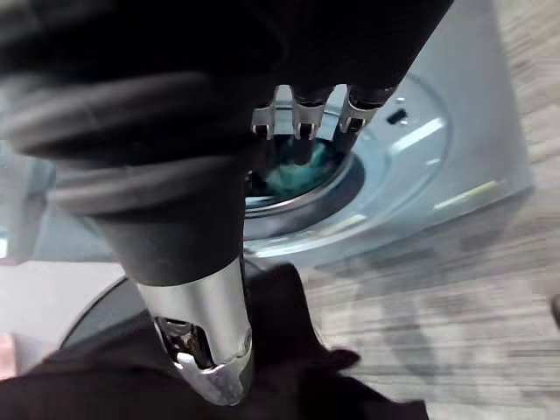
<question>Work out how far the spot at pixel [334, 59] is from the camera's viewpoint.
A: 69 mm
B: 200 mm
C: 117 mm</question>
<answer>A</answer>
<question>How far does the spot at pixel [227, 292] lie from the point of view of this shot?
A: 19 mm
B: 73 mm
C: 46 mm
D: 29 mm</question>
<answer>B</answer>
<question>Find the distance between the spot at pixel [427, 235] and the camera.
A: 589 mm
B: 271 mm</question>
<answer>A</answer>
